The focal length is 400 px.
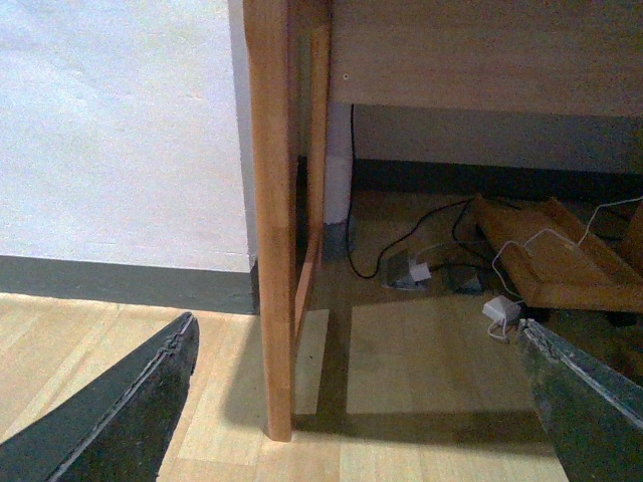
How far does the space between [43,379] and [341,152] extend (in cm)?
72.9

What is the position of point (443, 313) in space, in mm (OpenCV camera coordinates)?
(281, 154, 921)

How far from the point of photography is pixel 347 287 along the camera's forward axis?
1.00 meters

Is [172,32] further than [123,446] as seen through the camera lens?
Yes

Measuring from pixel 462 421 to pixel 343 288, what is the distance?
16.61 inches

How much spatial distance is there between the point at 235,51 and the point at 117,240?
428 mm

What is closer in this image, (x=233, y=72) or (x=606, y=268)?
(x=233, y=72)

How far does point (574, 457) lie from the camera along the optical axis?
3.24 inches

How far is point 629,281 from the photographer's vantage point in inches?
32.57

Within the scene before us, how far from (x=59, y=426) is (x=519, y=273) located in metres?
0.93

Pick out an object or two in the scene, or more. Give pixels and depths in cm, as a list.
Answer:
- wooden desk leg (272,222): 41.4 cm

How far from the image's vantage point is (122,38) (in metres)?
0.59

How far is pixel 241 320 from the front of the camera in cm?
88.1

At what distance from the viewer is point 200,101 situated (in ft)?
2.09

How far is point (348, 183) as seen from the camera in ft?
3.04

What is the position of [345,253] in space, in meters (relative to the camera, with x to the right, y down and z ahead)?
(0.063, 0.018, 1.063)

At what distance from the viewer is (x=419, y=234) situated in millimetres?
1243

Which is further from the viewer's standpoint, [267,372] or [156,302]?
[156,302]
